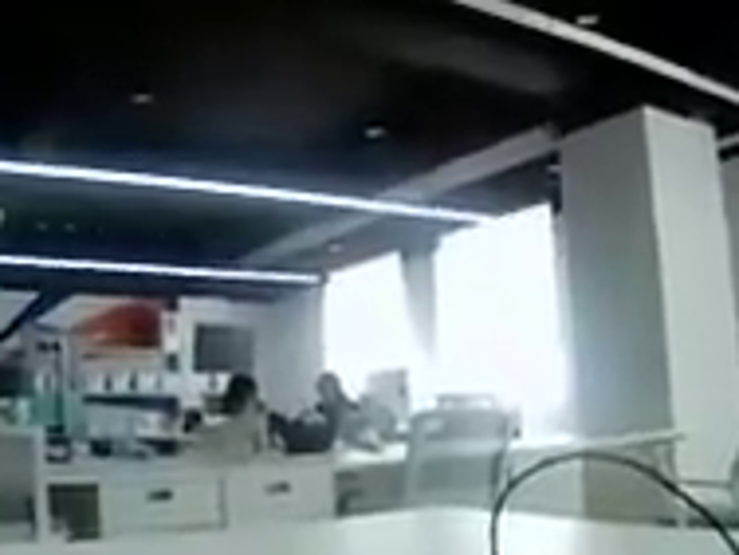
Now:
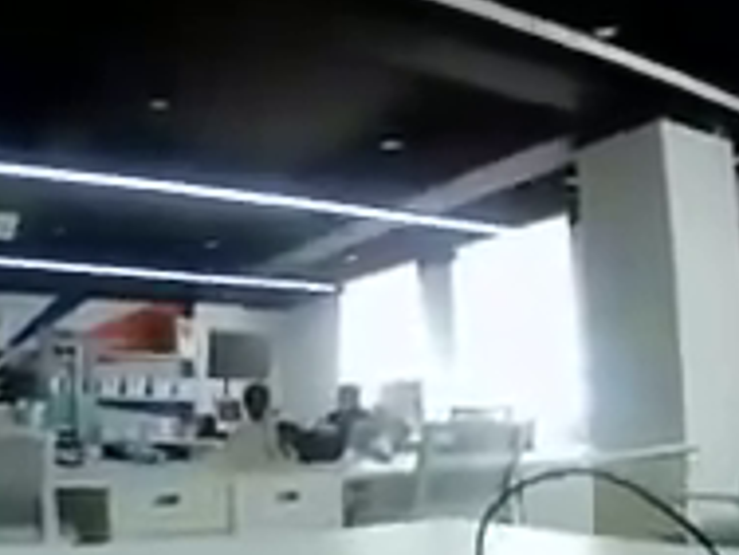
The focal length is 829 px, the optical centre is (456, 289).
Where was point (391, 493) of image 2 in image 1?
[381, 483]
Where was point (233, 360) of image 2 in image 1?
[218, 353]
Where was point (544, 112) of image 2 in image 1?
[527, 100]
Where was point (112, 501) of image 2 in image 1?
[102, 497]
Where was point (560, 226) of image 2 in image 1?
[542, 214]
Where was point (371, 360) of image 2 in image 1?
[354, 350]
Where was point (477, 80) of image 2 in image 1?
[460, 69]
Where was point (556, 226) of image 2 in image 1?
[538, 214]
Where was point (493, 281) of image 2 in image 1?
[474, 270]
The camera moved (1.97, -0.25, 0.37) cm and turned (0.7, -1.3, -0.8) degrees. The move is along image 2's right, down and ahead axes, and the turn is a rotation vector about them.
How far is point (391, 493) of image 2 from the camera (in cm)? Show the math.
In image 1: (381, 483)
Lens distortion: small
With the camera's turn undone = (381, 483) rotated by (-0.7, 1.3, 0.8) degrees = (397, 492)
Shift in x = 397 - 391 = 6 px, too small to triangulate
Depth ≈ 329.8 cm
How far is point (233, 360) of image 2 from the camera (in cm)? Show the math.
In image 1: (218, 353)
Lens distortion: too large to triangulate
Depth ≈ 609.1 cm
